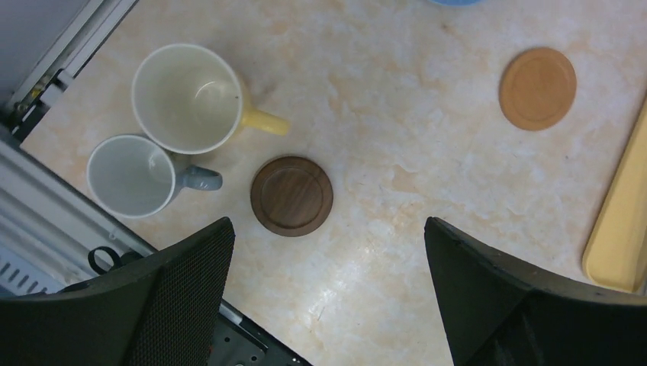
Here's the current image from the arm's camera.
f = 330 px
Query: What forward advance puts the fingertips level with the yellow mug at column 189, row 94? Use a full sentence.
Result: The along-axis distance from the fingertips to the yellow mug at column 189, row 94 works out to 20.4 cm.
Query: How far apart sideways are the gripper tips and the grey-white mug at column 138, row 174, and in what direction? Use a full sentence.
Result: Measured sideways from the fingers, the position of the grey-white mug at column 138, row 174 is 18.1 cm left.
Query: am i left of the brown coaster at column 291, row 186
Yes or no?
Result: no
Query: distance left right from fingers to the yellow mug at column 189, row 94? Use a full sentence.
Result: The off-center distance of the yellow mug at column 189, row 94 from the gripper centerline is 14.3 cm left.
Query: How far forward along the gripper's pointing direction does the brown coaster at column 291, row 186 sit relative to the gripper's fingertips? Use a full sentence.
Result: The forward offset of the brown coaster at column 291, row 186 from the gripper's fingertips along the gripper's axis is 14.8 cm.
